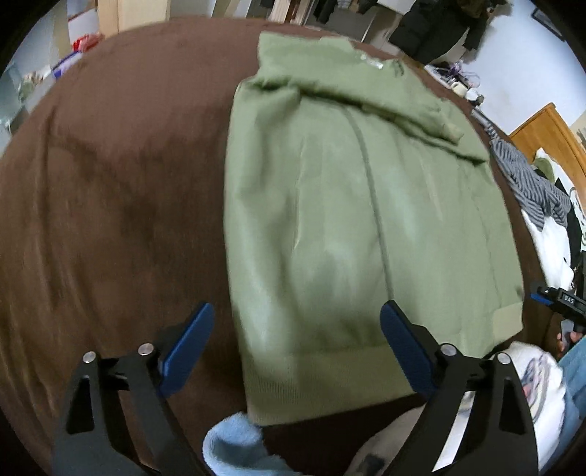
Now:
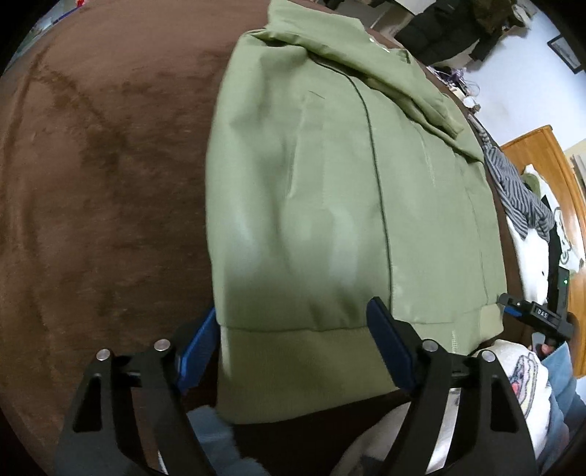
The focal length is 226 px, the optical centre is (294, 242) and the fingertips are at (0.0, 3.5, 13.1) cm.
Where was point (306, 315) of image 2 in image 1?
[314, 341]
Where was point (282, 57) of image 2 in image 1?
[276, 108]
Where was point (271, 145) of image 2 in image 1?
[275, 203]
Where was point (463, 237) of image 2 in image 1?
[469, 246]
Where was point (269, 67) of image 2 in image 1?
[266, 124]
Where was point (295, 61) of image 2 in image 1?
[289, 107]
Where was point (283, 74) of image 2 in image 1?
[280, 124]
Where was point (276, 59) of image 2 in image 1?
[271, 112]
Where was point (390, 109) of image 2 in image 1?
[385, 135]
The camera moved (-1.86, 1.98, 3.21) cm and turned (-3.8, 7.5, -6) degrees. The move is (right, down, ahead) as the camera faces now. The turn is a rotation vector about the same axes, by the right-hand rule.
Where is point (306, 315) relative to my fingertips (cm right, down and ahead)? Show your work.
In image 1: (314, 341)
Lens distortion: small
With the camera's turn undone = (314, 341) rotated by (3.8, -7.5, 6) degrees = (275, 324)
Disparity in x = 275 - 306 = -31 px
Pixels from centre = 275 - 294 = -19 px
Depth = (focal length · move right - pixels from centre · move ahead) / disparity = (226 · (-1.86) - (-19) · 3.21) / (-31) = (-420.36 - (-60.99)) / (-31) = -359.37 / (-31) = 11.6 cm
Right of the camera ≈ 0.6 cm
Down from the camera ≈ 3.9 cm
Offset = (right, down, depth) - fingertips = (0.6, 3.9, 11.6) - (0.0, 3.5, 13.1) = (0.6, 0.4, -1.5) cm
Is that point where the fingertips would close? yes
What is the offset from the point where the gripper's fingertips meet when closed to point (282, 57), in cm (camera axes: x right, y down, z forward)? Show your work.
In image 1: (276, 108)
Lens distortion: too large to triangulate
Estimated depth ≈ 16.2 cm
Right of the camera ≈ -1.2 cm
Down from the camera ≈ -17.7 cm
Offset = (right, down, depth) - fingertips = (-1.2, -17.7, 16.2) - (0.0, 3.5, 13.1) = (-1.2, -21.2, 3.1) cm
Is that point where the fingertips would close? no
